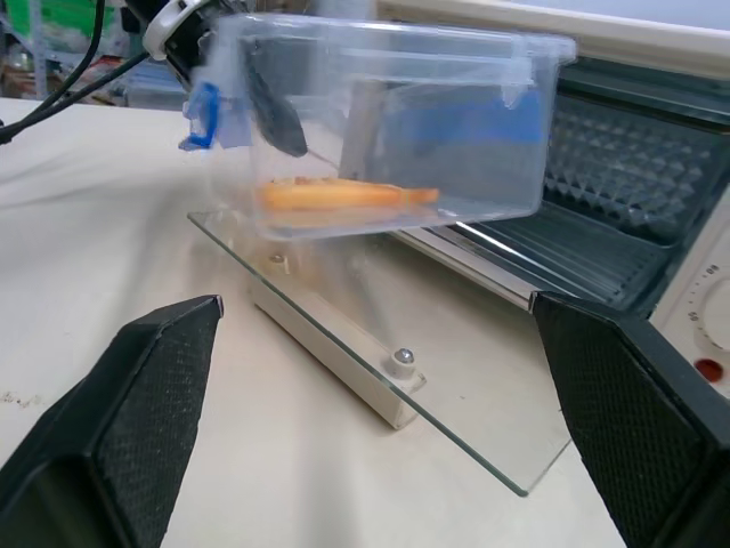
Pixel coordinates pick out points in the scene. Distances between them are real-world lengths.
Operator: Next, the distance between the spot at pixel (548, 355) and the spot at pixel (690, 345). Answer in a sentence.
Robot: The Euclidean distance from the spot at pixel (548, 355) to the spot at pixel (690, 345) measures 7.7 inches.
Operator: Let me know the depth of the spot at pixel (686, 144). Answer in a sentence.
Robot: The estimated depth of the spot at pixel (686, 144) from the camera is 13.1 inches.
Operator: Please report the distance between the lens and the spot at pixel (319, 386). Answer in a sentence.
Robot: The z-distance from the camera to the spot at pixel (319, 386) is 8.8 inches.
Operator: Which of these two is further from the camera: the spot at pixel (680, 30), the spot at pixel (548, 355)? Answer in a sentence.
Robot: Measured from the camera, the farther of the spot at pixel (680, 30) and the spot at pixel (548, 355) is the spot at pixel (680, 30).
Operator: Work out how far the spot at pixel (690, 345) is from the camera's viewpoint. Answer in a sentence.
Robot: Looking through the camera, the spot at pixel (690, 345) is about 9.3 inches away.
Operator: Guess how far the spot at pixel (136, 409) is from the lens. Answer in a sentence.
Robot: Looking through the camera, the spot at pixel (136, 409) is about 2.5 inches away.
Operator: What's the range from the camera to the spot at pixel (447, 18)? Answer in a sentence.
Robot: Relative to the camera, the spot at pixel (447, 18) sits at a depth of 11.6 inches.
